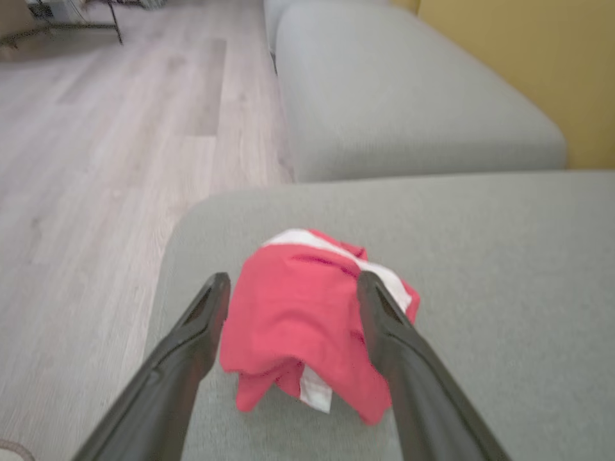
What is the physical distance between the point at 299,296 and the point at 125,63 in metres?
2.033

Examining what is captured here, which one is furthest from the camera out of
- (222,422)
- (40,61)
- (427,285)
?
(40,61)

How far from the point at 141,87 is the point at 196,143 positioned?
616 millimetres

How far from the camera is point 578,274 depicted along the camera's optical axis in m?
0.431

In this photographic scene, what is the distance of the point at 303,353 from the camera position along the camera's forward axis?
215mm

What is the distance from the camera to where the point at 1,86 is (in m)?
1.466

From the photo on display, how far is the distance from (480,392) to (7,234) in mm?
1152

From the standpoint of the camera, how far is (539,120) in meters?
0.785

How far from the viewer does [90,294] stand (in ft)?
2.457

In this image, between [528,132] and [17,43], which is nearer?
[528,132]

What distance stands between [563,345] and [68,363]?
2.735 feet

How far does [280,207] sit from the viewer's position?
1.605 ft

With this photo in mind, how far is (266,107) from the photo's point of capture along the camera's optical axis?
1.454 m

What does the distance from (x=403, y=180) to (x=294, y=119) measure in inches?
18.73

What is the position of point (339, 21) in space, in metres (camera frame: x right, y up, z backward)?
(0.121, 0.782, -1.204)

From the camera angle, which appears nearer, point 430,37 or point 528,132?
point 528,132

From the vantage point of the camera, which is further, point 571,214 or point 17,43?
point 17,43

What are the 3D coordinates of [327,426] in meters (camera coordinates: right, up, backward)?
(0.018, -0.174, -0.286)

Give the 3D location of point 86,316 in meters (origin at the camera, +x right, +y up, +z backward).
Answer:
(-0.506, -0.198, -0.708)

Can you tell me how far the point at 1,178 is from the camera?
3.309ft

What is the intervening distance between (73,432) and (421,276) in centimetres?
66.4

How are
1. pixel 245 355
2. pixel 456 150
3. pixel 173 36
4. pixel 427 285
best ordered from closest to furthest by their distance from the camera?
pixel 245 355, pixel 427 285, pixel 456 150, pixel 173 36

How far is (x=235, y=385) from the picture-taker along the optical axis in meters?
0.306
